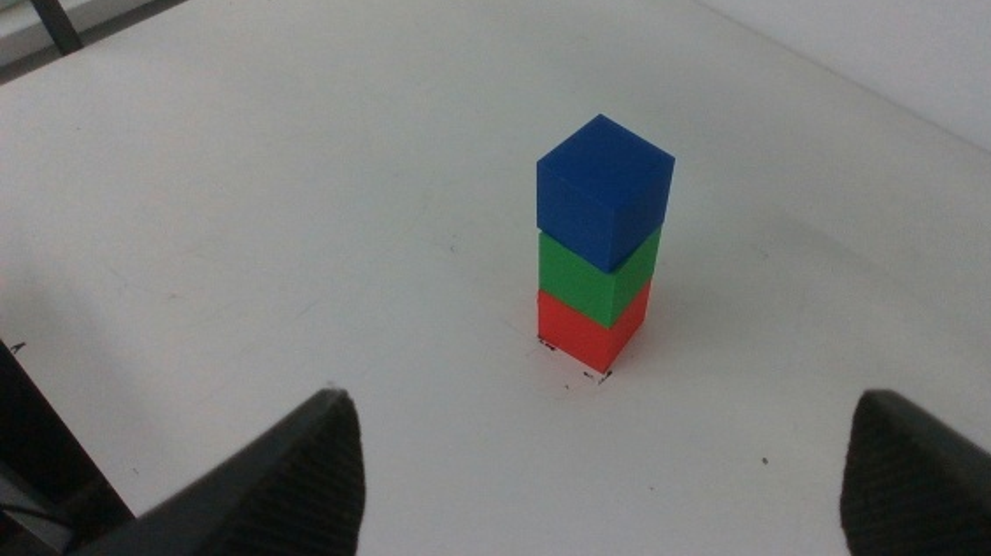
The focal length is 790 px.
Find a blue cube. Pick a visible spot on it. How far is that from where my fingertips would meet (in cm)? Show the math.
Where the fingertips would meet: pixel (598, 458), depth ≈ 11.9 cm
Blue cube: pixel (606, 171), depth ≈ 38.7 cm
Ahead = object depth - fingertip depth = 38.7 - 11.9 = 26.8 cm
Right of the fingertips ≈ 2.0 cm
Down from the fingertips ≈ -6.8 cm
Total distance = sqrt(ahead^2 + right^2 + down^2) = sqrt(26.8^2 + 2.0^2 + (-6.8)^2) = 27.7 cm
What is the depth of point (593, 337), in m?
0.465
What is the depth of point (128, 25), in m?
0.729
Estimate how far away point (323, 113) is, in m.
0.628
